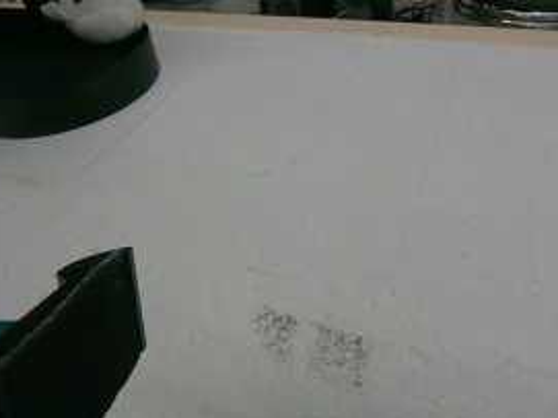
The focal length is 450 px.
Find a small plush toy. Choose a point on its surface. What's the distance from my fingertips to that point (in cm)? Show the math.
Where the fingertips would meet: pixel (339, 272), depth ~ 11.2 cm
Small plush toy: pixel (103, 21), depth ~ 35.6 cm
Ahead = object depth - fingertip depth = 35.6 - 11.2 = 24.4 cm
Right of the fingertips ~ -16.9 cm
Down from the fingertips ~ -18.7 cm
Distance = sqrt(ahead**2 + right**2 + down**2) = sqrt(24.4**2 + (-16.9)**2 + (-18.7)**2) = 35.1 cm
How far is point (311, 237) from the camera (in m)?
0.22
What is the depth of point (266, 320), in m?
0.19
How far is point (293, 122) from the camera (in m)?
0.29
